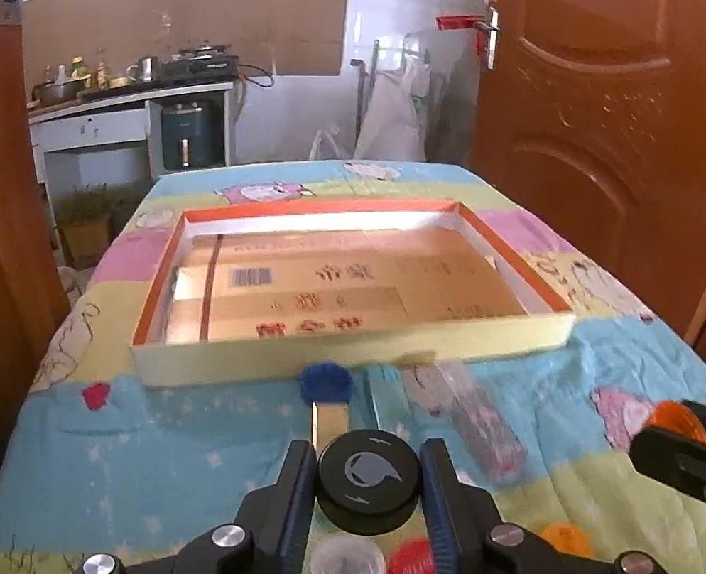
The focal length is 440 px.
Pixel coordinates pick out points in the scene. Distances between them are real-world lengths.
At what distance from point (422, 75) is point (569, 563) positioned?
65.73 inches

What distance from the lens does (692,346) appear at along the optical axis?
1.864 ft

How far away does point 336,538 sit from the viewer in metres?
0.163

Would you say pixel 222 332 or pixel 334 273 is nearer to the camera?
pixel 222 332

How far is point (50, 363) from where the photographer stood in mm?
254

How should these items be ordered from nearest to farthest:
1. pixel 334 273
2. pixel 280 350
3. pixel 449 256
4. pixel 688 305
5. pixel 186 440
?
pixel 186 440
pixel 280 350
pixel 334 273
pixel 449 256
pixel 688 305

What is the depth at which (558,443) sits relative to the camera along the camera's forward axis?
0.221 metres

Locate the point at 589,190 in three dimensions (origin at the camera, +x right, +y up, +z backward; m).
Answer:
(0.464, 0.203, -0.762)

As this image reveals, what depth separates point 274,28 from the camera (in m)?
1.873

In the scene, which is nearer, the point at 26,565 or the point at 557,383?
the point at 26,565

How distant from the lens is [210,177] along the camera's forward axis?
661 mm

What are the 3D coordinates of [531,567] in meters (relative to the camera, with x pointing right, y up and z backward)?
(0.032, -0.050, -0.062)

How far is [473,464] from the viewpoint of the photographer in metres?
0.210

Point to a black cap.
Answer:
(368,481)

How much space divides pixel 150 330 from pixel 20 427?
4.44 inches

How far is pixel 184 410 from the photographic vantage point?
0.768ft

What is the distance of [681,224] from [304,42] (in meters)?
1.941

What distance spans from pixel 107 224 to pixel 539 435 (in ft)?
6.382
